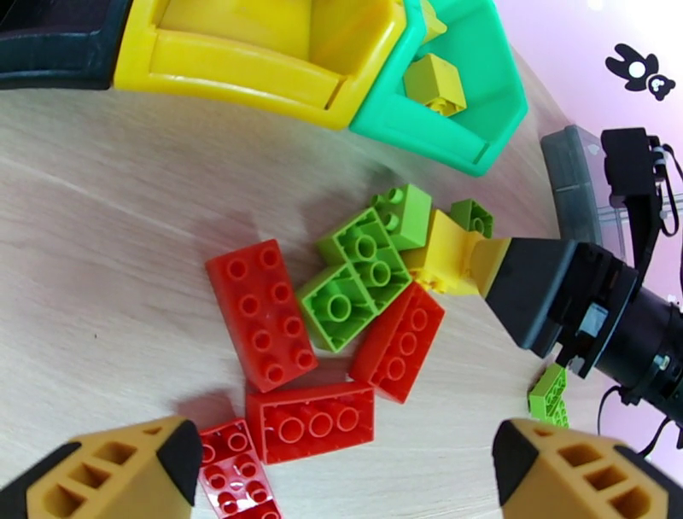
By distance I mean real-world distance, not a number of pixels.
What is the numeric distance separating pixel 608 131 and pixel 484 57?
0.12 meters

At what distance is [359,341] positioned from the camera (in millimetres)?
205

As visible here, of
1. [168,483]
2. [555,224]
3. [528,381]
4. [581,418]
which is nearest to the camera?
[168,483]

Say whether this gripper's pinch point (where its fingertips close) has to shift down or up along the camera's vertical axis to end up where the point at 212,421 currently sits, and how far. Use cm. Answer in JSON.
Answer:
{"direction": "down", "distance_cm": 2.7}

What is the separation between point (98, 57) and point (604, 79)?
0.62 meters

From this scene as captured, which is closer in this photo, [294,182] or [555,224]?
[294,182]

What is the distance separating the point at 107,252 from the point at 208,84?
0.09 m

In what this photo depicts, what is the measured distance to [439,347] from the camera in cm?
24.4

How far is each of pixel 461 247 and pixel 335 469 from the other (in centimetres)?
15.6

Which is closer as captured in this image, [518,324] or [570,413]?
[518,324]

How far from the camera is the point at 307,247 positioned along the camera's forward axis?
0.19 meters

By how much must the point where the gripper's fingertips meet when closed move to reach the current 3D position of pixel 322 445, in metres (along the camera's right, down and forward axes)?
(-0.014, 0.040, 0.071)

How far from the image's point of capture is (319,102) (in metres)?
0.16

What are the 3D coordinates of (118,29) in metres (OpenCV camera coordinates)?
(-0.089, -0.093, 0.092)

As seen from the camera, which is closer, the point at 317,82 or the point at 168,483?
the point at 168,483

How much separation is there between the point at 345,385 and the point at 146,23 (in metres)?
0.20

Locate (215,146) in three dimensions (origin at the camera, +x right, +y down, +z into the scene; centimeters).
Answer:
(-6.6, -6.1, 16.6)

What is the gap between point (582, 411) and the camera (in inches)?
17.32

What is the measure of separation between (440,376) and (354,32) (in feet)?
0.75

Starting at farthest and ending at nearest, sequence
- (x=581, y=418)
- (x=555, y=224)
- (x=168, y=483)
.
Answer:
(x=581, y=418) → (x=555, y=224) → (x=168, y=483)

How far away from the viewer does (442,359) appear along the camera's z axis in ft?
0.80

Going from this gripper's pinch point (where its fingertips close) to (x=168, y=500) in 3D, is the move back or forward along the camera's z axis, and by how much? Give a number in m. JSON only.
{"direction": "back", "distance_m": 0.026}

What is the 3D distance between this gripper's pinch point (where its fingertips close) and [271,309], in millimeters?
81

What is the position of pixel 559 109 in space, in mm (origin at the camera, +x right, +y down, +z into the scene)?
(363, -264, 477)

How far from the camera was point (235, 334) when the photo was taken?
15.3 centimetres

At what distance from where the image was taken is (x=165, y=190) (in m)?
0.15

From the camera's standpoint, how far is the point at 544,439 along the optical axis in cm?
7.4
